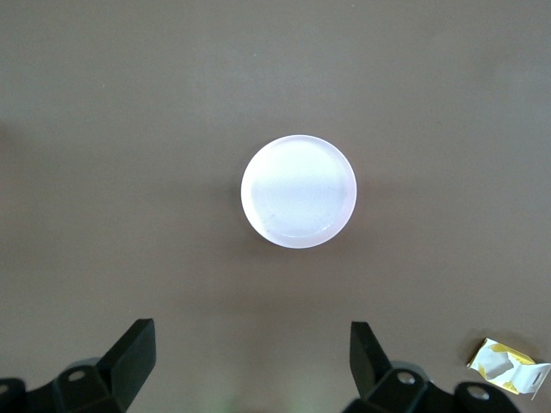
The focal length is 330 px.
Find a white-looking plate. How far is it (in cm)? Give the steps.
Pixel: (299, 181)
Edges: (241, 191), (355, 191)
Size in the image = 355 − 241 = 114 px
Physical size ≈ 18.5 cm
Depth = focal length × physical size ÷ size in the image = 330 × 18.5 ÷ 114 = 53.6 cm
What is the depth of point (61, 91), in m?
0.520
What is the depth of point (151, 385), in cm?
63.8
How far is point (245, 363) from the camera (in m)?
0.624
